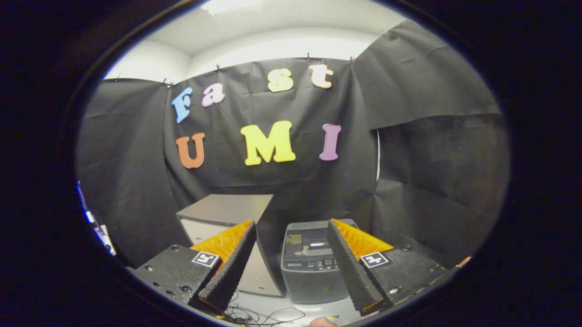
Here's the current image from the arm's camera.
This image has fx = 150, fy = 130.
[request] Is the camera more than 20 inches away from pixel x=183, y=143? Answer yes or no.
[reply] Yes
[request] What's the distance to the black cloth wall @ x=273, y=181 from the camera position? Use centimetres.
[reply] ~99.8 centimetres
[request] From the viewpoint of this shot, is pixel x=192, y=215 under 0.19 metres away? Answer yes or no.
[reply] No
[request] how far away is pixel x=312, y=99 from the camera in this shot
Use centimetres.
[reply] ~90.3 centimetres
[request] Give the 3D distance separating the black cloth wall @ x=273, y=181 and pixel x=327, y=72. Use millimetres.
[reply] ~1029 millimetres
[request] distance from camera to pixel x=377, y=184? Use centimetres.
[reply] ~95.4 centimetres
